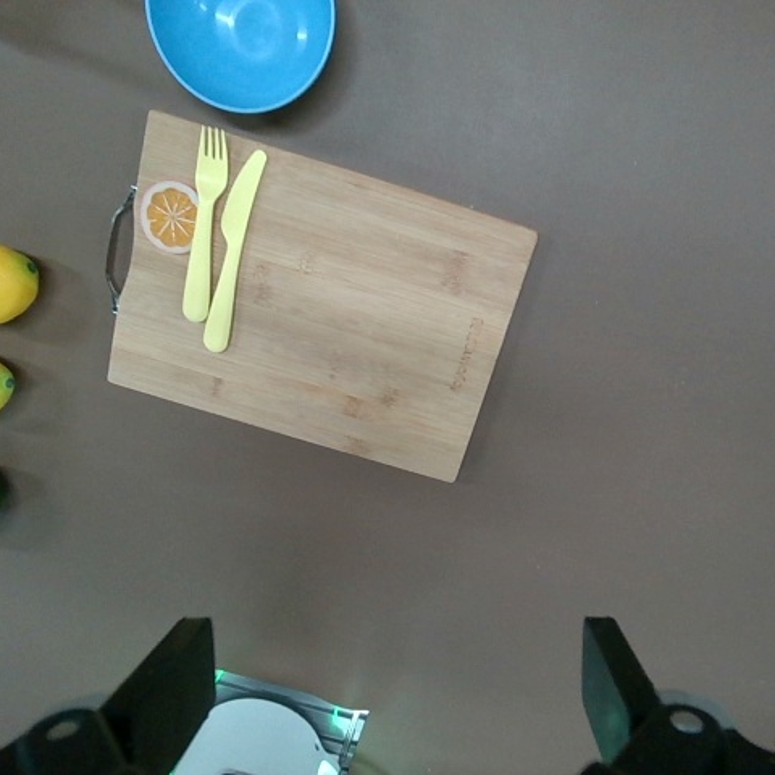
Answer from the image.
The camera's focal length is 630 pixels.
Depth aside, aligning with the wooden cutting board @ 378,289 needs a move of 4.2 centimeters to the left and 11.9 centimeters up.
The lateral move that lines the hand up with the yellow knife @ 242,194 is 15.2 centimeters to the left.
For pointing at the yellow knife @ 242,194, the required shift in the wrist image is up.
